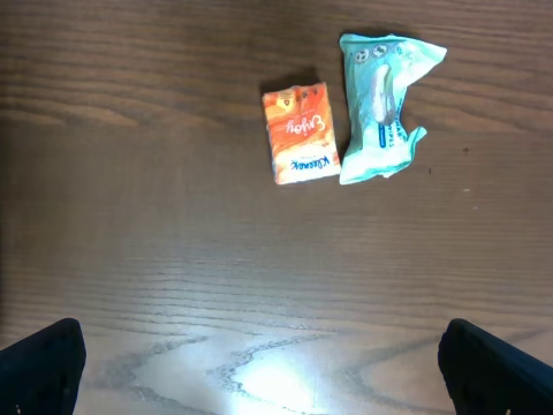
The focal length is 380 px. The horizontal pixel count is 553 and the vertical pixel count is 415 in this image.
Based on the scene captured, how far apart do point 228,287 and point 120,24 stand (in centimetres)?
24.3

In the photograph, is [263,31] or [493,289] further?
[493,289]

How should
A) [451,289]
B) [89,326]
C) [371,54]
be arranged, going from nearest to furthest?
[371,54]
[89,326]
[451,289]

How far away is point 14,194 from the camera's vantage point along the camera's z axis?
0.306 meters

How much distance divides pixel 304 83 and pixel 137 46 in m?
0.146

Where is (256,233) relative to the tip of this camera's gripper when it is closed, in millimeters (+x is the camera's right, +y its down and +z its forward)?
(-13, -11, 230)

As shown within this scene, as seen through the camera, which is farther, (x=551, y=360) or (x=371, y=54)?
(x=551, y=360)

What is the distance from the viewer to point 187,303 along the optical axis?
0.321 meters

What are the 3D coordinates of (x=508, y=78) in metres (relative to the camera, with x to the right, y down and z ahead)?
(0.208, -0.115, 0.341)

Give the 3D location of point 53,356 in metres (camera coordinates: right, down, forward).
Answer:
(-0.052, 0.035, 0.084)

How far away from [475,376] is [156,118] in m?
0.297

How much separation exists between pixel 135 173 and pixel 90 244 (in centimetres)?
7.2

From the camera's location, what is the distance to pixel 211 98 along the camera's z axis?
0.318 meters

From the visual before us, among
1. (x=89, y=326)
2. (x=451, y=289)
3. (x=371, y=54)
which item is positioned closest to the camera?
(x=371, y=54)

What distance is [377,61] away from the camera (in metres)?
0.290

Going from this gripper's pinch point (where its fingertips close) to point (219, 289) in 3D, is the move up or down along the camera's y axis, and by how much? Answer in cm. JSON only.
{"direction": "down", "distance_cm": 3.8}

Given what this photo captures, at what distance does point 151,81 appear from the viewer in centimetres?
31.4

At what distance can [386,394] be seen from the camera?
1.110 feet

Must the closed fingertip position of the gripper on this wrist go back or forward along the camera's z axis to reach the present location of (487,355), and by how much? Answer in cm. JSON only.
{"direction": "back", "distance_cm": 1.8}

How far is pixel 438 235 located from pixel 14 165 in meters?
0.373

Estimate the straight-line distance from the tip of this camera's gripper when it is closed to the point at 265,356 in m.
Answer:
0.252

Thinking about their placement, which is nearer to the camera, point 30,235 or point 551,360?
point 30,235

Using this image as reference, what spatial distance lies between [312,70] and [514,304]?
279 millimetres

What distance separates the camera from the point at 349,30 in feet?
1.075

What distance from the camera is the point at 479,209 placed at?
34.2 cm

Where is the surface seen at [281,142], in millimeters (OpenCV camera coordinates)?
(4, -51, 295)

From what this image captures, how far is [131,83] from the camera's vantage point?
0.312 meters
